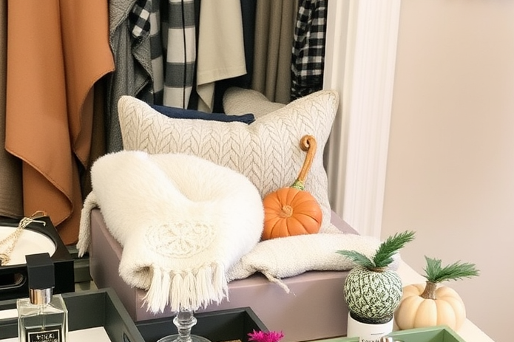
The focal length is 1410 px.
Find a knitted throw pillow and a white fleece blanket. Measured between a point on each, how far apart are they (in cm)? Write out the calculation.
Knitted throw pillow: at (242, 141), depth ~ 202.5 cm
White fleece blanket: at (197, 230), depth ~ 179.1 cm
Gap across the image ~ 14.3 cm
Depth gap = 202.5 - 179.1 = 23.4 cm
Straight-line distance = sqrt(gap across the image**2 + depth gap**2) = sqrt(14.3**2 + 23.4**2) = 27.4 cm
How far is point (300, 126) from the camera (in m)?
2.061
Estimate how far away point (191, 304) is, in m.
1.747
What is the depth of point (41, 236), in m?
1.965
